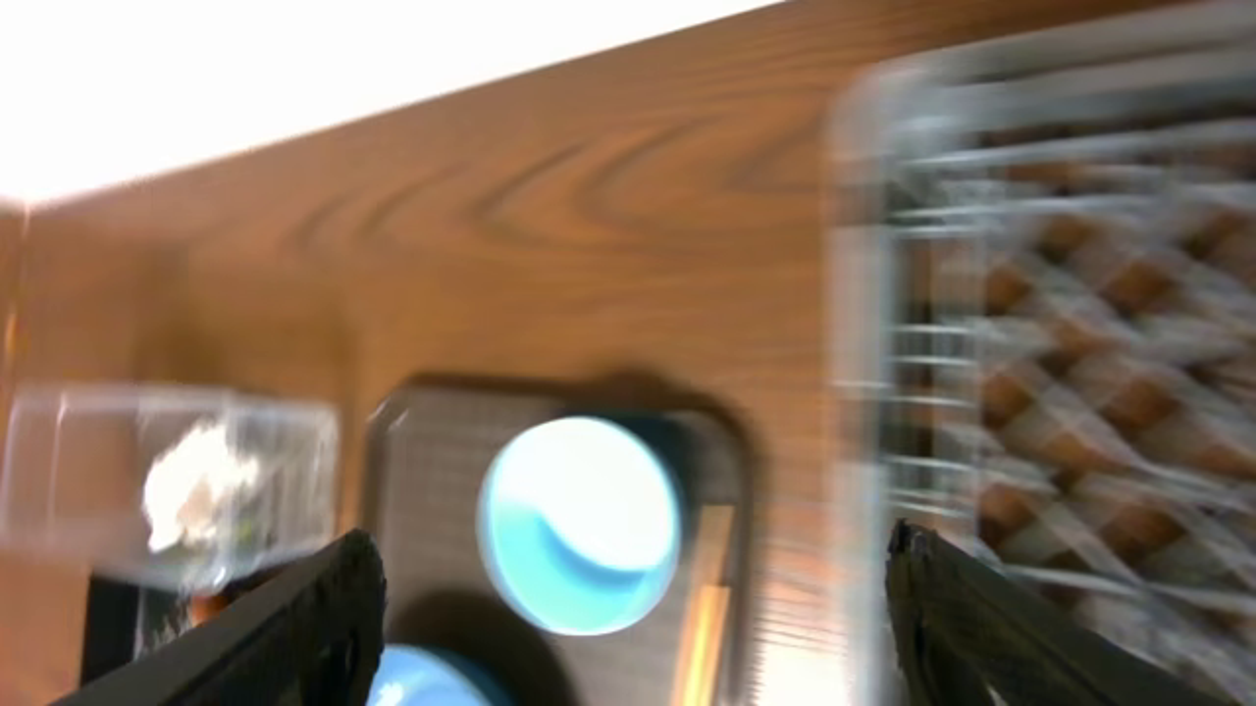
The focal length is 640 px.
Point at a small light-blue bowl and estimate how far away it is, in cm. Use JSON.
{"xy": [581, 524], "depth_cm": 40.9}
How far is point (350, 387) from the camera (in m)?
0.523
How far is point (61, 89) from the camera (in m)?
0.546
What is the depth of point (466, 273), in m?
0.478
